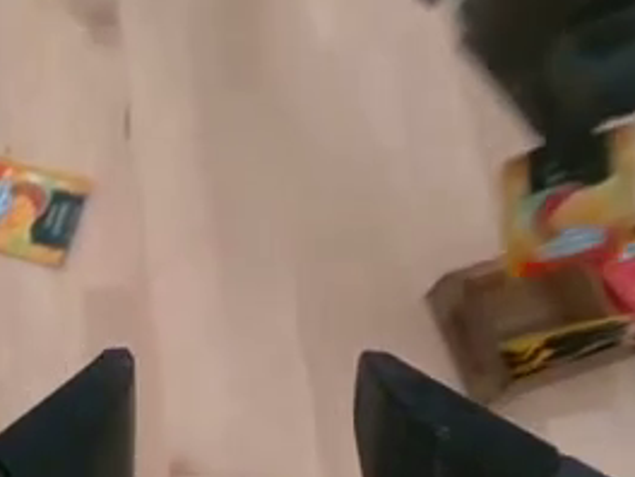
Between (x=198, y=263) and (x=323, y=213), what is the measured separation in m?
0.092

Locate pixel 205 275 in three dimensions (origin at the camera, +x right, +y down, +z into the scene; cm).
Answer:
(-7.6, 2.5, 51.9)

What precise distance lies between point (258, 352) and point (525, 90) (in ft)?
0.779

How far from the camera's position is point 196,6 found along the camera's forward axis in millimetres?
592

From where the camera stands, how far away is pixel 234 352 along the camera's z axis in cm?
50.3

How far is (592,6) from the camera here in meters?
0.322

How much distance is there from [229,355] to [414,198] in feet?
0.543

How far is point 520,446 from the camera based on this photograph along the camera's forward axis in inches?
3.33

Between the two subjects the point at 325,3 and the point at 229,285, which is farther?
the point at 325,3

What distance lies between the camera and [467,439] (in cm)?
8.5

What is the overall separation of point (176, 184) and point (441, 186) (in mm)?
181

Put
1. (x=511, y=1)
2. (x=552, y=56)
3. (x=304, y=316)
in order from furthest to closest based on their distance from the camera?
(x=304, y=316) > (x=511, y=1) > (x=552, y=56)

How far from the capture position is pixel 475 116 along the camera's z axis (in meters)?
0.578

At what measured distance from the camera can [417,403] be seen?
94 mm

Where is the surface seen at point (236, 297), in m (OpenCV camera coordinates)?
(-0.055, 0.039, 0.516)

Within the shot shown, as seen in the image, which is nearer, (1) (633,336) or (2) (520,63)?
(2) (520,63)

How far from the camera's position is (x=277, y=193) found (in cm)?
54.4

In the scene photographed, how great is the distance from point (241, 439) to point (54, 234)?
187 millimetres

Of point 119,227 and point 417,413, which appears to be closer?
point 417,413

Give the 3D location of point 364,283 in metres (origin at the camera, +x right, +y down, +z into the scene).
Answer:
(0.028, 0.030, 0.528)

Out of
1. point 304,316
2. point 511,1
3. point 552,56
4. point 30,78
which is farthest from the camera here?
point 30,78

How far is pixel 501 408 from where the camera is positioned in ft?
1.663

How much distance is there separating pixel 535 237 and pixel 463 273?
78 mm
